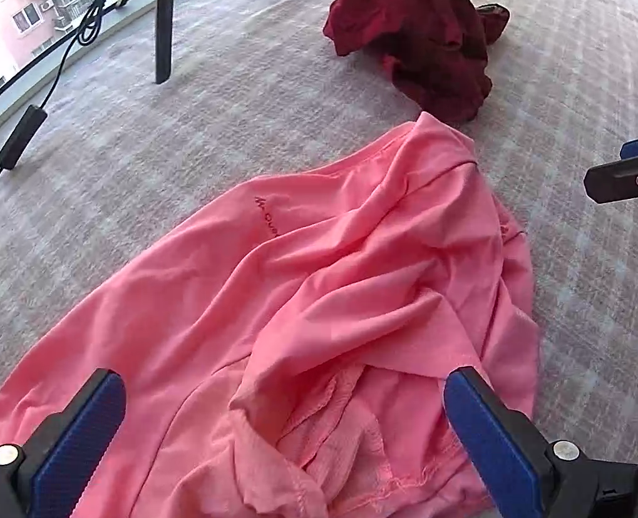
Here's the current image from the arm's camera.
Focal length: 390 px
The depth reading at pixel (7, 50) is 31.1 cm.
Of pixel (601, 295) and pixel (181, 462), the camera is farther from pixel (601, 295).
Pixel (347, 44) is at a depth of 28.5 cm.
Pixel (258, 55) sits 34.1 cm from the camera.
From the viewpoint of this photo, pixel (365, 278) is 19.3 cm away.
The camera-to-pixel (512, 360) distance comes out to 18.3 cm.
